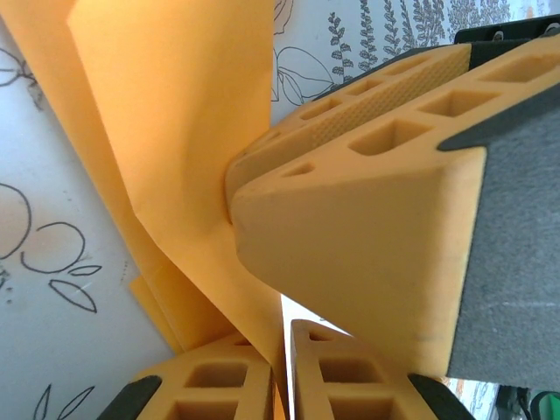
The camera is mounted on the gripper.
Give me the depth of the point at [526, 26].
8.3 centimeters
What's the depth of the point at [248, 100] in this frame?
8.0 centimeters
What is the distance between the camera and the point at [398, 98]?
7.5 centimeters
Need depth of the point at [304, 44] from the camera.
10.3 centimeters
How far into the scene is the point at [290, 68], counting from the camera?
10.0 centimeters
